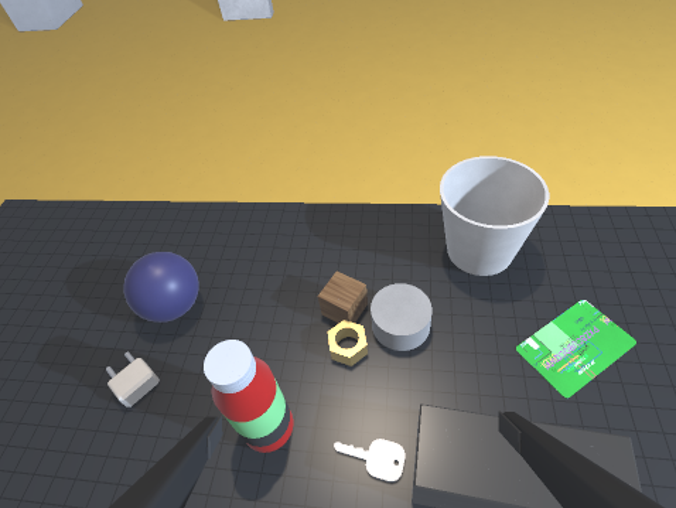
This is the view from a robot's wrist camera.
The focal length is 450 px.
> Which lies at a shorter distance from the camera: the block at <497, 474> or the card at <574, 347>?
block
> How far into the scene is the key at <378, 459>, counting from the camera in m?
0.343
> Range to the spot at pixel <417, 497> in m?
0.308
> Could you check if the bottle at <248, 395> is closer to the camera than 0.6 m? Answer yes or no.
yes
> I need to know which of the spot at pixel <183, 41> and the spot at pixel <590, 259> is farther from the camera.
spot at pixel <183, 41>
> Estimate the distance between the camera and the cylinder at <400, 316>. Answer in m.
0.390
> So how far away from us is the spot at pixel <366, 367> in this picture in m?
0.394
